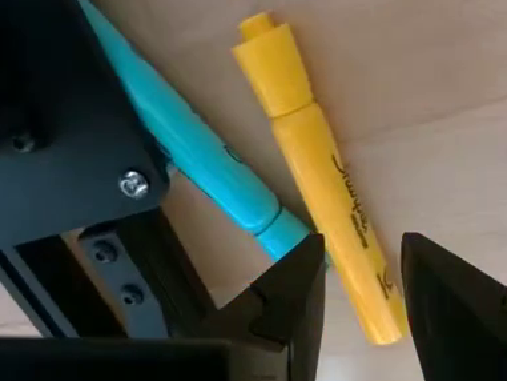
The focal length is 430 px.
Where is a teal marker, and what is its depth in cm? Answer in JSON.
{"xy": [193, 145], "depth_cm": 14.8}
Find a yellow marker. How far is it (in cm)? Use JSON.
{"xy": [320, 179], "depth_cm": 14.1}
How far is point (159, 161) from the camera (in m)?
0.145
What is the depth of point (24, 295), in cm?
18.2
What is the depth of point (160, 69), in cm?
15.2
